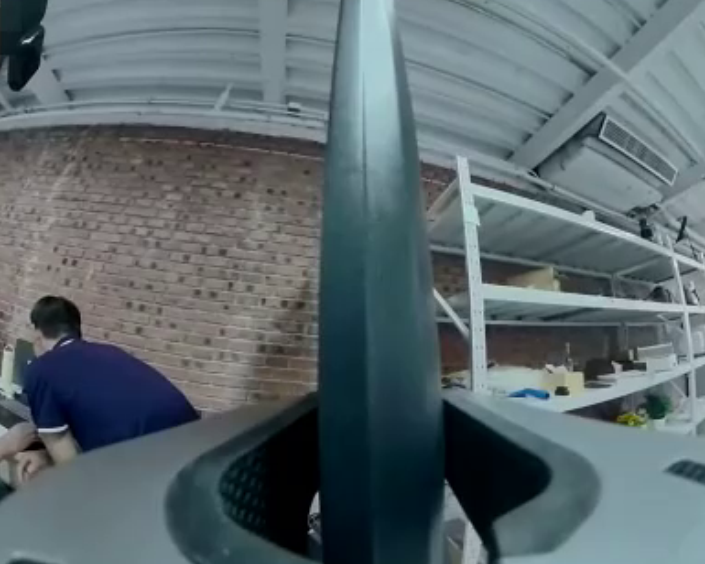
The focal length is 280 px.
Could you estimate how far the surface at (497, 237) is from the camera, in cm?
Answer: 138.5 centimetres
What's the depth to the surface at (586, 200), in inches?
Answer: 73.7 inches
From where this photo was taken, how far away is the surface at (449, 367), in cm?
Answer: 145.0 centimetres
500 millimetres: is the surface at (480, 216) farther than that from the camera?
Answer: yep
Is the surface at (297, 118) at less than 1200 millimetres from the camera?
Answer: nope
